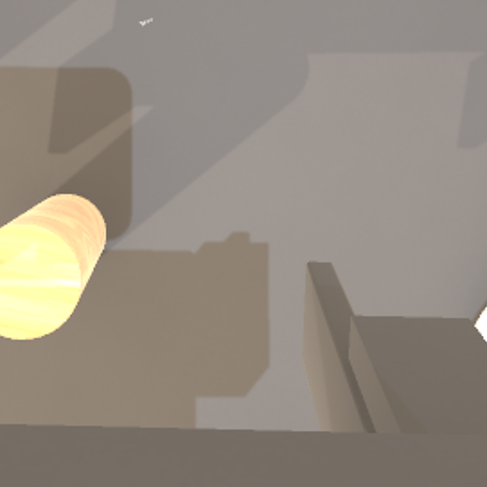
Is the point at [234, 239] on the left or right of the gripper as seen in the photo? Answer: right
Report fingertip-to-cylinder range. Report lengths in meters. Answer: roughly 0.010 meters
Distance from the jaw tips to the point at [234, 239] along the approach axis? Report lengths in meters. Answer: roughly 0.055 meters
